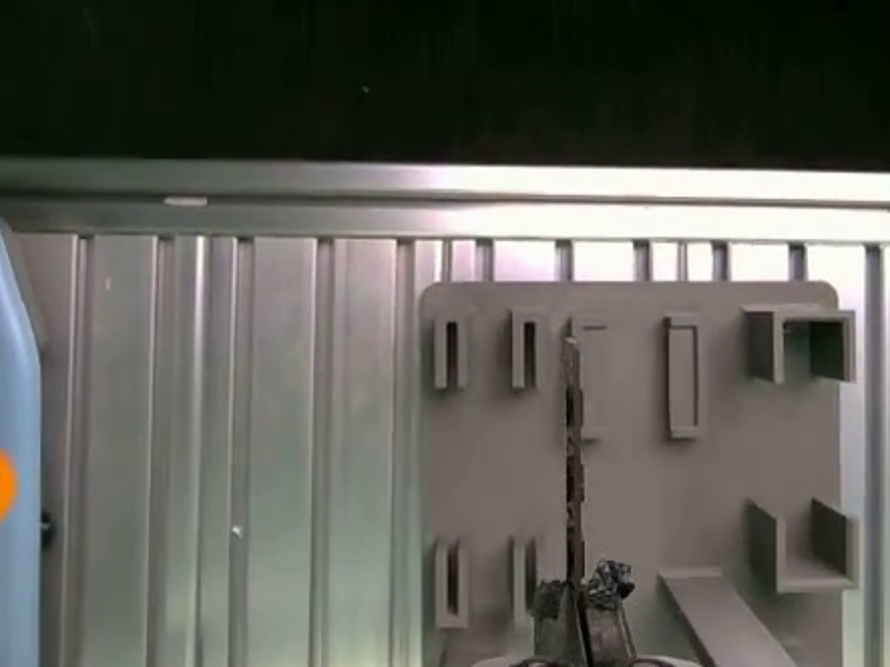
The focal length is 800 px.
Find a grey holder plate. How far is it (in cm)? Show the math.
Position in the image: (710, 380)
Endpoints: (427, 487), (838, 484)
Size in the image = sqrt((838 - 427)^2 + (487 - 484)^2) = 411 px
Real size: about 20.3 cm
Depth = focal length * real size / size in the image = 800 * 20.3 / 411 = 39.5 cm
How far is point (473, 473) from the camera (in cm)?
38.9
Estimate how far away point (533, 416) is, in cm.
39.0
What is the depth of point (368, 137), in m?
1.166
